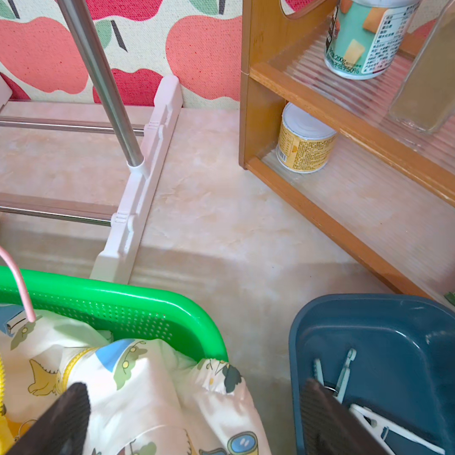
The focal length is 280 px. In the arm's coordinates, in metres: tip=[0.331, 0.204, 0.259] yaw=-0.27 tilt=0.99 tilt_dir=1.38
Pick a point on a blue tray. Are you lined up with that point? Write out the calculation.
Blue tray: pixel (422, 373)
Spot straight below the gripper: (212, 406)
Error right in the image ≈ 0.214 m
Error up in the image ≈ 0.030 m
Image right, in the arm's axes = (cos(yaw), sin(yaw)) = (cos(-0.27), sin(-0.27)) = (0.964, -0.267)
Image up, in the arm's axes = (-sin(yaw), cos(yaw)) = (0.267, 0.964)
Move = error right × image right + error up × image up = 0.214 × (0.964, -0.267) + 0.030 × (0.267, 0.964) = (0.214, -0.028) m
New position = tip + move = (0.331, 0.204) + (0.214, -0.028) = (0.545, 0.176) m
Distance to move = √(0.214² + (-0.028)²) = 0.216 m
Lined up (within 0.02 m)? 0.216 ≥ 0.02, so no
